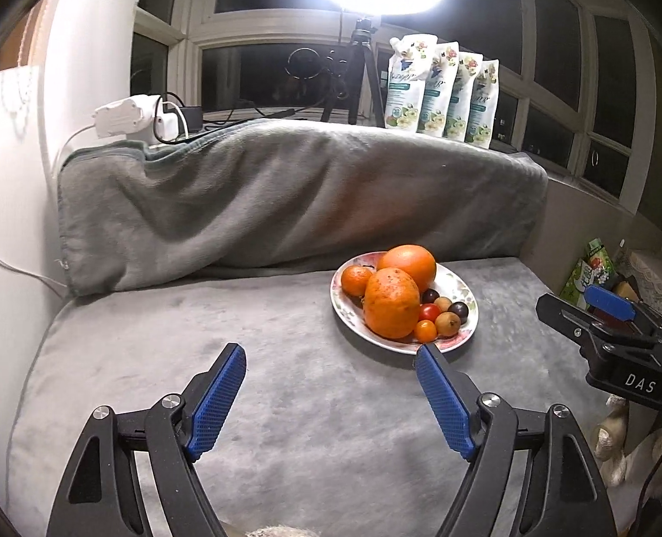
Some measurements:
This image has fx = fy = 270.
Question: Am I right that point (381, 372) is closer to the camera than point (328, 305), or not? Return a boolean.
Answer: true

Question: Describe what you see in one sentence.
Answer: A patterned plate of orange, red and dark round fruits sits on a surface covered in grey cloth, with black grippers with blue pads in front and windows behind.

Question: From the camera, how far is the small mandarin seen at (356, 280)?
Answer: 29.3cm

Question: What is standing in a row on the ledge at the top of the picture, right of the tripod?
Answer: Four white and green pouches with printed labels are standing there.

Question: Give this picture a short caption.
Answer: Plate of fruit on grey fabric

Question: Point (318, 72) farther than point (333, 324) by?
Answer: 62.0cm

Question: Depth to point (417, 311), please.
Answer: 24.8cm

